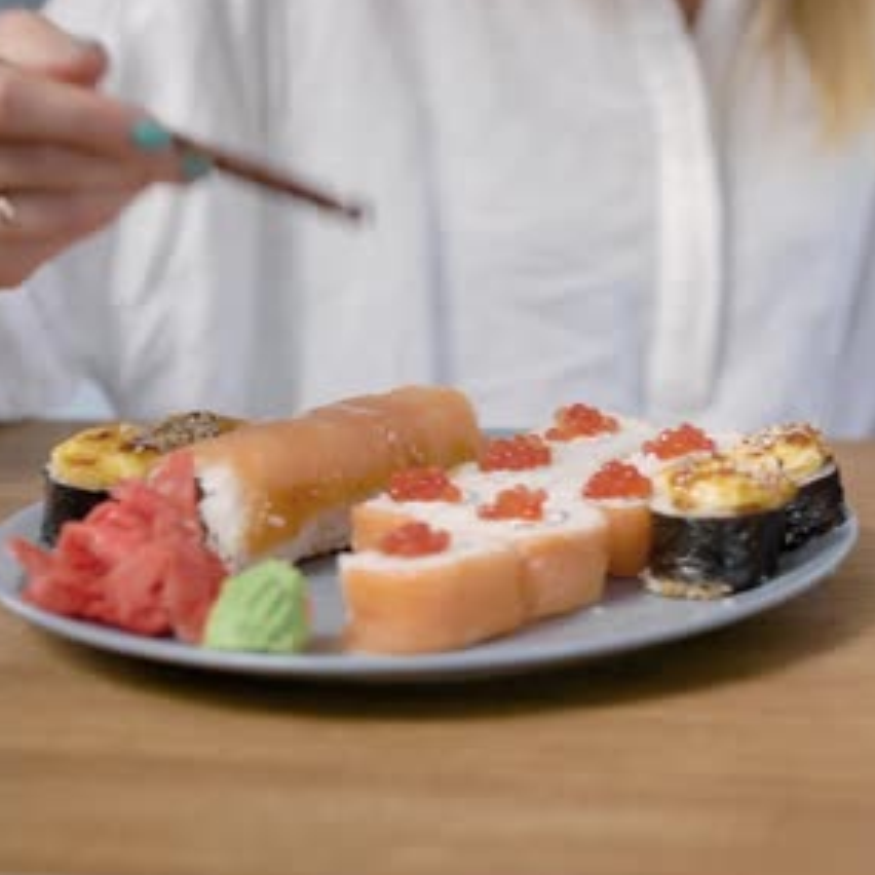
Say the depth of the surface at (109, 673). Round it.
70 centimetres

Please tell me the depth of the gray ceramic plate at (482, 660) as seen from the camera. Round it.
68 centimetres

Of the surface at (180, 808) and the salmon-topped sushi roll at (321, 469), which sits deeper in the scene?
the salmon-topped sushi roll at (321, 469)

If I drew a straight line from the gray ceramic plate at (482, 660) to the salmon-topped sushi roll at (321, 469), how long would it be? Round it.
11 centimetres

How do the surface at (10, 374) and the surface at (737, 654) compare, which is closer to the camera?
the surface at (737, 654)

